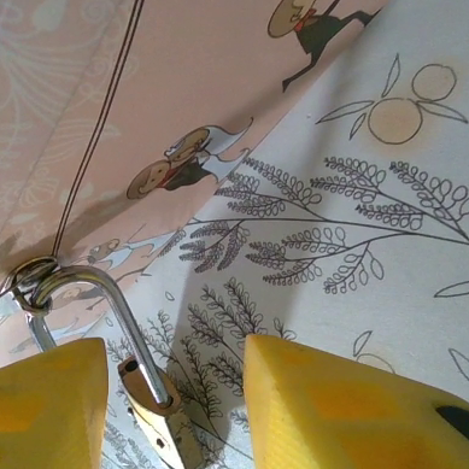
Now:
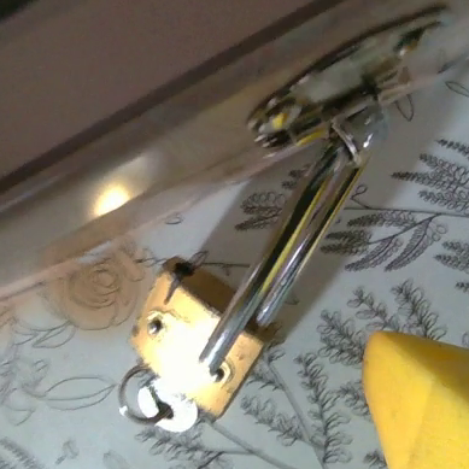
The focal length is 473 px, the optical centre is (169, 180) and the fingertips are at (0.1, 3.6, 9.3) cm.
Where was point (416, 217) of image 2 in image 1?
[229, 224]
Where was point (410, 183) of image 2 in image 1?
[221, 197]
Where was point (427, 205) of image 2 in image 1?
[234, 213]
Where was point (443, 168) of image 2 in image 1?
[239, 180]
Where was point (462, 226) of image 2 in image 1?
[259, 227]
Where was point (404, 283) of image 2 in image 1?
[230, 280]
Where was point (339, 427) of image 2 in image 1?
[212, 391]
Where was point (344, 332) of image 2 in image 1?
[202, 320]
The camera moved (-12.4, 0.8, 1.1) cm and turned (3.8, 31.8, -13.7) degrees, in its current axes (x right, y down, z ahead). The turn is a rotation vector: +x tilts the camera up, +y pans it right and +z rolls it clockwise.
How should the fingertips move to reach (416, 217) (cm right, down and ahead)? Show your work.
Same point in image 1: (229, 224)
Lens distortion: small
Without the rotation = (229, 224) rotated by (-3.8, -31.8, 13.7) degrees = (-64, 242)
Shift in x = -64 - 416 = -480 px
Pixels from centre = -64 - 169 = -233 px
Depth = (focal length * move right - pixels from centre * move ahead) / shift = (473 * (-12.4) - (-233) * 1.1) / (-480) = (-5865.2 - (-256.3)) / (-480) = -5608.9 / (-480) = 11.7 cm
Right of the camera = (x - centre x) * depth / focal length = (416 - 169) * 11.7 / 473 = 6.1 cm
Down from the camera = (y - centre y) * depth / focal length = (217 - 180) * 11.7 / 473 = 0.9 cm
Offset = (right, down, depth) - fingertips = (6.1, 0.9, 11.7) - (0.1, 3.6, 9.3) = (6.0, -2.7, 2.4) cm
Would the fingertips close on that exact spot? no
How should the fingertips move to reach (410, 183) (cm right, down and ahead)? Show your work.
Same point in image 1: (221, 197)
Lens distortion: small
Without the rotation = (221, 197) rotated by (-3.8, -31.8, 13.7) degrees = (-65, 211)
Shift in x = -65 - 410 = -475 px
Pixels from centre = -65 - 169 = -234 px
Depth = (focal length * move right - pixels from centre * move ahead) / shift = (473 * (-12.4) - (-234) * 1.1) / (-475) = (-5865.2 - (-257.4)) / (-475) = -5607.8 / (-475) = 11.8 cm
Right of the camera = (x - centre x) * depth / focal length = (410 - 169) * 11.8 / 473 = 6.0 cm
Down from the camera = (y - centre y) * depth / focal length = (183 - 180) * 11.8 / 473 = 0.1 cm
Offset = (right, down, depth) - fingertips = (6.0, 0.1, 11.8) - (0.1, 3.6, 9.3) = (5.9, -3.5, 2.5) cm
Would the fingertips close on that exact spot? no
